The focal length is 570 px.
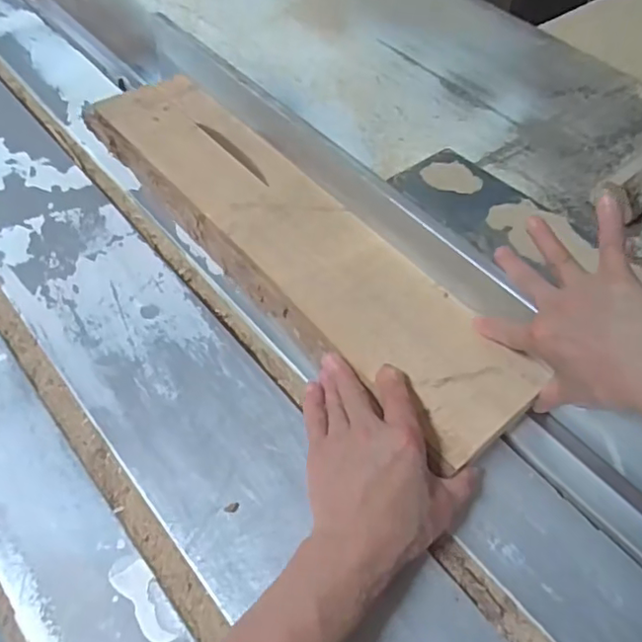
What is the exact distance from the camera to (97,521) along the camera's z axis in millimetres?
415

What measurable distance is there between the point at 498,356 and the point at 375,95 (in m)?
0.447

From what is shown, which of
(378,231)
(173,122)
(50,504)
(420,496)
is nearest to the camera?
(420,496)

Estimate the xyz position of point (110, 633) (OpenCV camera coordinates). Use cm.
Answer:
(-13.8, 20.5, 37.6)

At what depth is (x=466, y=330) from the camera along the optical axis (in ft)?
1.606

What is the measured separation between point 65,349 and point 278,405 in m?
0.195

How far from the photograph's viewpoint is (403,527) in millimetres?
359

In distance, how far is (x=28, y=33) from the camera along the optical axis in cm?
81.8

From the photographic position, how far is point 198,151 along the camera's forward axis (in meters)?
0.611

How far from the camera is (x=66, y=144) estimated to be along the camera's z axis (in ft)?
2.241

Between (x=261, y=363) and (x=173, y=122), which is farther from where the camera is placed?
(x=173, y=122)

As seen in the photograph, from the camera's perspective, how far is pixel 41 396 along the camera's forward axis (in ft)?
1.565

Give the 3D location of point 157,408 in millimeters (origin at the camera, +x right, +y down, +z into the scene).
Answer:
(-135, 72, 473)

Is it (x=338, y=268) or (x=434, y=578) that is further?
(x=338, y=268)

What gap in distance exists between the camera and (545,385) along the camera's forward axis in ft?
1.496

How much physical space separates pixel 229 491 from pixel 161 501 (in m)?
0.050

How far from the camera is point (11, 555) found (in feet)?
1.309

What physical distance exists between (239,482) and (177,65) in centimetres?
50.5

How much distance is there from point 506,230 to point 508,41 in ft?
1.505

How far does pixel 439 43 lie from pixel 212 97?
0.387 metres

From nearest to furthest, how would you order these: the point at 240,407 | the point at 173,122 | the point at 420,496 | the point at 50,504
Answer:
1. the point at 420,496
2. the point at 50,504
3. the point at 240,407
4. the point at 173,122

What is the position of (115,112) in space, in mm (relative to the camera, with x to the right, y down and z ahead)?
(-232, -235, 644)

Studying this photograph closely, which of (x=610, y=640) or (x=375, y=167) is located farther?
(x=375, y=167)
